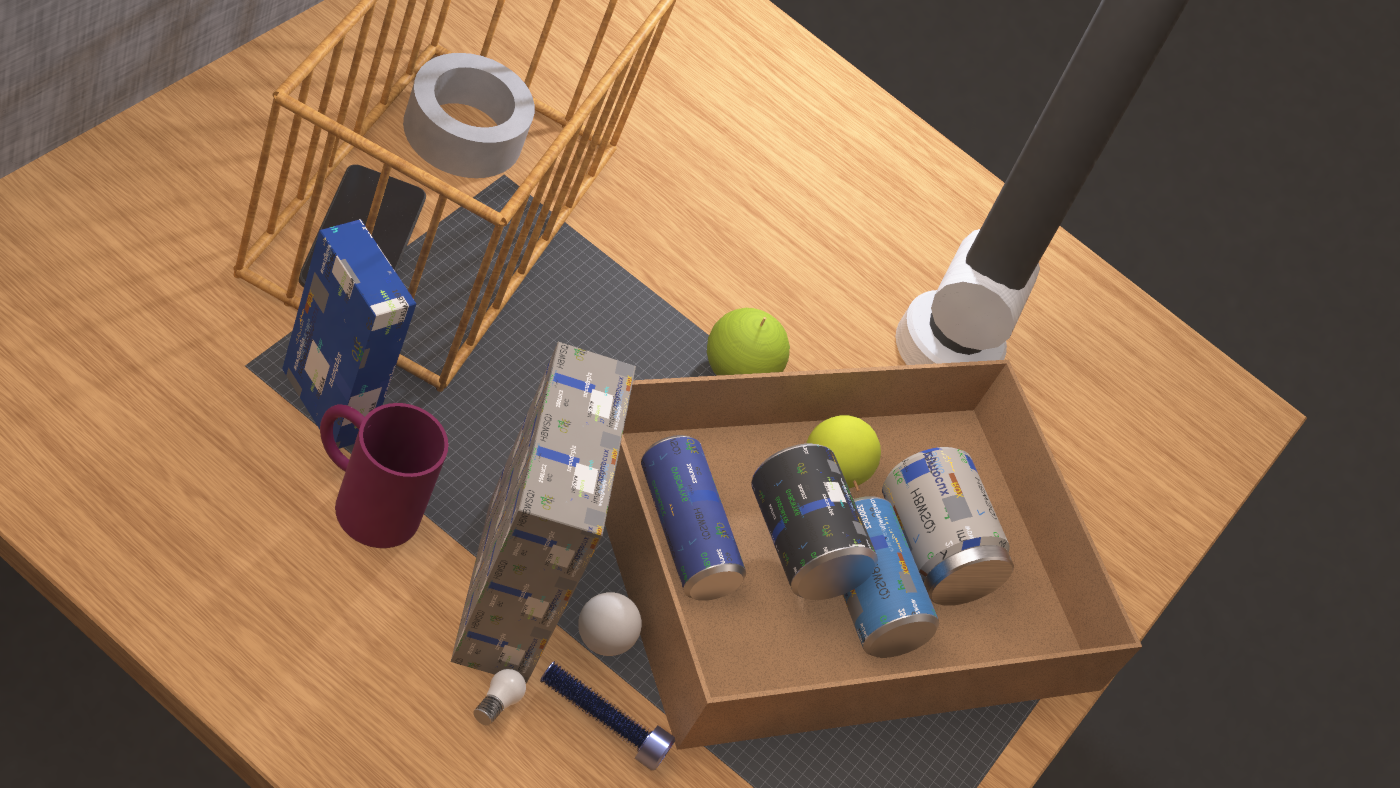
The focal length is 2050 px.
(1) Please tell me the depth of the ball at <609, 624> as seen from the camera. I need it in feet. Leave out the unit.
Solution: 5.2
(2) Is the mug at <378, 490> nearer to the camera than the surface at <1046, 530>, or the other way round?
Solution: mug at <378, 490>
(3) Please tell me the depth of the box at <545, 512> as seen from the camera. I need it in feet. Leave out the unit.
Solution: 4.7
